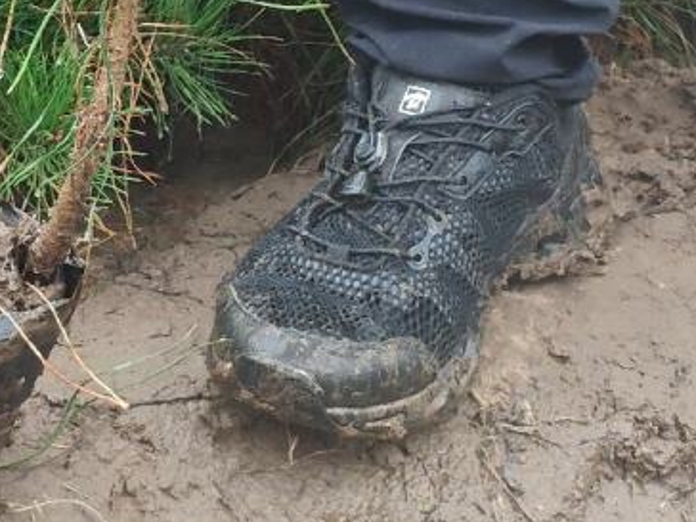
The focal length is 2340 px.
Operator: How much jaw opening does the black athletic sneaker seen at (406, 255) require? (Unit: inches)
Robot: 3.7 inches
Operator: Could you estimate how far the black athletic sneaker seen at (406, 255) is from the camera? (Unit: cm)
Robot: 99.8 centimetres
